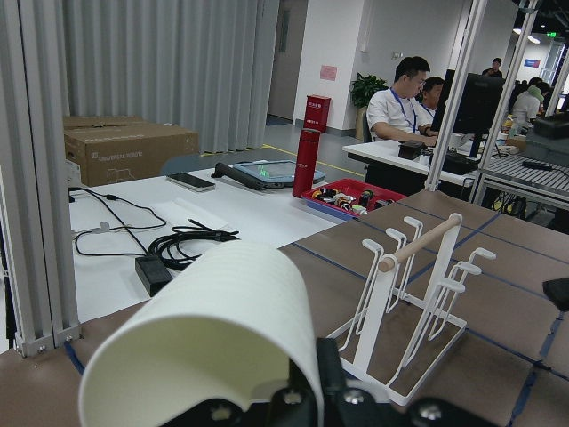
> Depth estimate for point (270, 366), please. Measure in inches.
6.9 inches
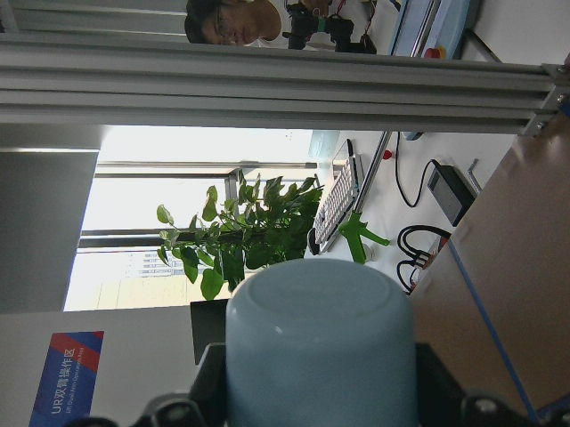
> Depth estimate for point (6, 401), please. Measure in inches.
84.9 inches
